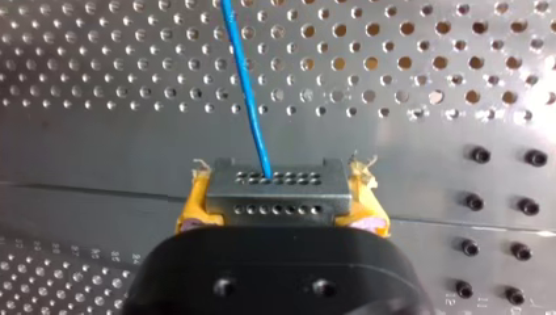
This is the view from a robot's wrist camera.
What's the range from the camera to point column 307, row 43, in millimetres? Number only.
257
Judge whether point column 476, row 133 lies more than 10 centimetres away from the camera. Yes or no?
yes
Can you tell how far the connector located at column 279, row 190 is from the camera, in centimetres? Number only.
12.0
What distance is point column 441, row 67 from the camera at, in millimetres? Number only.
239
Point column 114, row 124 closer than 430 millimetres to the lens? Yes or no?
yes
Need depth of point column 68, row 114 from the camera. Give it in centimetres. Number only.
31.6
